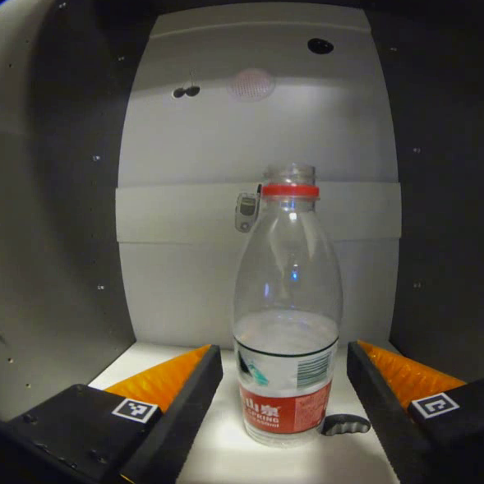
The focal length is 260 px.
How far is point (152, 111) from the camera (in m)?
0.290
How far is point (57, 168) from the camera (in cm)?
17.8
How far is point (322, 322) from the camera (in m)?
0.129
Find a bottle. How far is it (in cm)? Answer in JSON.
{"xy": [290, 286], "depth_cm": 12.9}
